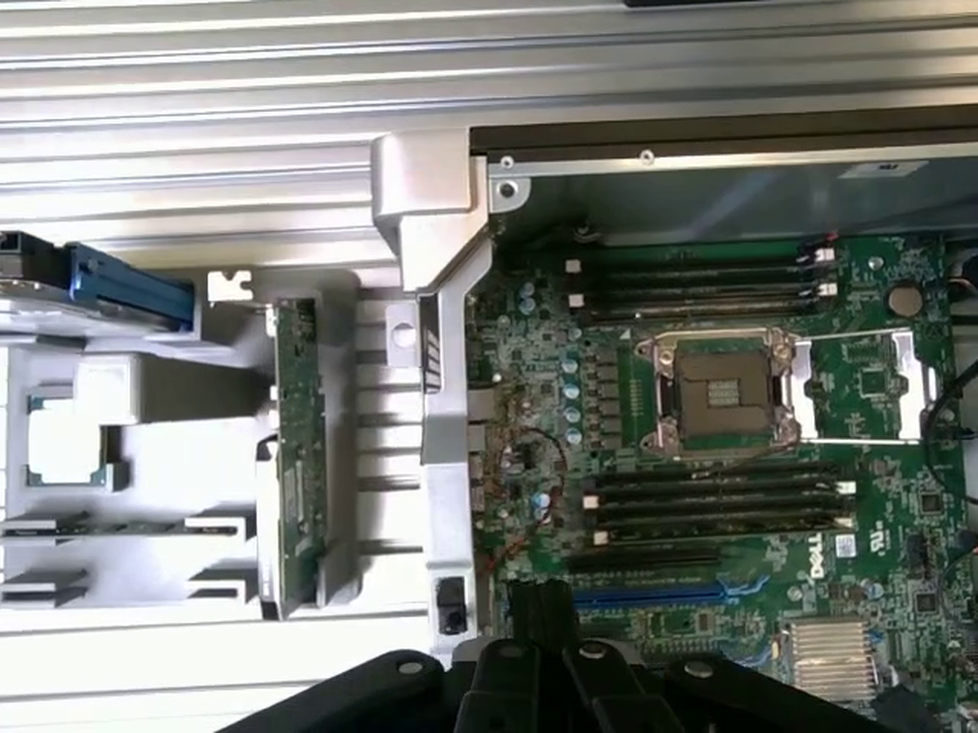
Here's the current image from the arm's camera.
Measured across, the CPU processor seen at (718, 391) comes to 0.080 m.
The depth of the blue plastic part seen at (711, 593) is 0.348 m.
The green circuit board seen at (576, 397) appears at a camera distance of 0.358 m.
